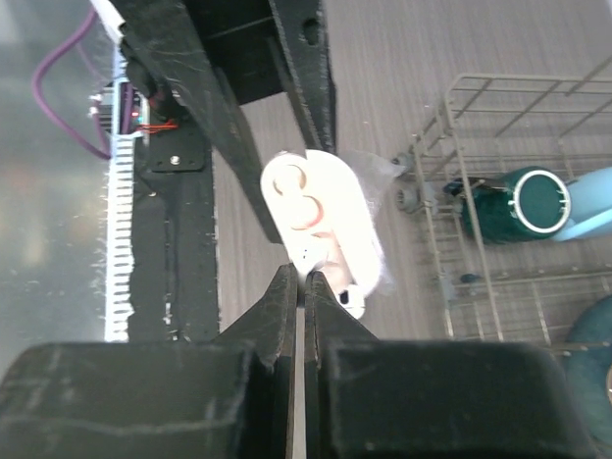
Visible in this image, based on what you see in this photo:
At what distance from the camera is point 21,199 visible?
46.3 cm

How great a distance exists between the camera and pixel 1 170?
470 mm

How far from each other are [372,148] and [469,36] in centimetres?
26.8

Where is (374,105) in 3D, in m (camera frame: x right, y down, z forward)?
(0.099, -0.180, 0.555)

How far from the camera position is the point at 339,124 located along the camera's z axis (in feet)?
1.772

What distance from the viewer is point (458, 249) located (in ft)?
1.663

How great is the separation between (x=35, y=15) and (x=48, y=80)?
0.351 ft

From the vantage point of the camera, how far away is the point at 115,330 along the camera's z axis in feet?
1.432

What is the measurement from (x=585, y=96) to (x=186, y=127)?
0.614 meters

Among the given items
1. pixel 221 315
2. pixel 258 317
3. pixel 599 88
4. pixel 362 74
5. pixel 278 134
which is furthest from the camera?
pixel 599 88

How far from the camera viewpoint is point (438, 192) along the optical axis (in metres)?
0.514

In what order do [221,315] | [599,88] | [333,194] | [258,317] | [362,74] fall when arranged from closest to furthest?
[258,317] → [333,194] → [221,315] → [362,74] → [599,88]

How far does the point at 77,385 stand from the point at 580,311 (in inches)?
24.25

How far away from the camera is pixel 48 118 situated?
0.493m

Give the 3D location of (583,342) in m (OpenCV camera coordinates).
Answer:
(0.307, 0.125, 0.418)

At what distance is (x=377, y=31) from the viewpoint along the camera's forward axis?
1.936 ft

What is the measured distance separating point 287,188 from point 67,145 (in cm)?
45.0

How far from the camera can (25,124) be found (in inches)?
19.19

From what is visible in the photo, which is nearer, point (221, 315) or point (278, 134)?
point (221, 315)

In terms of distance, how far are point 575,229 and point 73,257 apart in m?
0.596

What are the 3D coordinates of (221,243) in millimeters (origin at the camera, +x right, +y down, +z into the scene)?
(-105, 18, 477)

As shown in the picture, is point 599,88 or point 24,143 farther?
point 599,88

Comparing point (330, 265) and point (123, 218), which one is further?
point (123, 218)
